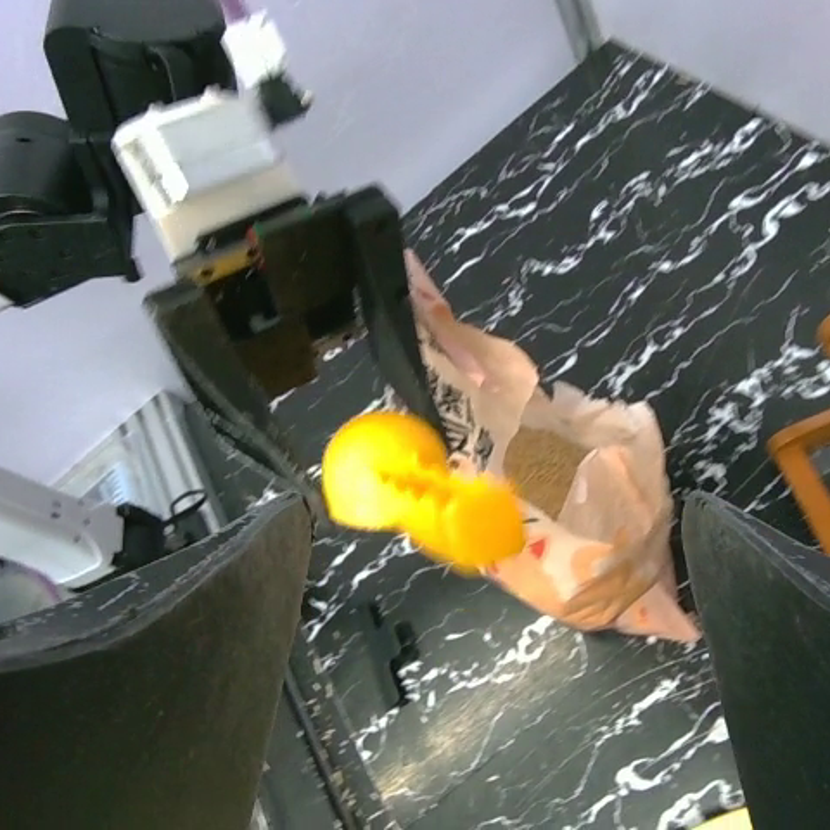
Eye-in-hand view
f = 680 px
- Are both of these false from the camera's view: 'the yellow scoop at (388, 479) is left of the gripper' and 'the gripper is right of the yellow scoop at (388, 479)'?
= no
- If the robot's rightward approach in the camera view was meant to end in line with the yellow scoop at (388, 479), which error did it make, overshot or stopped short?
= overshot
- Is the bag at (580, 457) more or less of a hazard to an arm working on the left side of the view than to one on the right?
= less
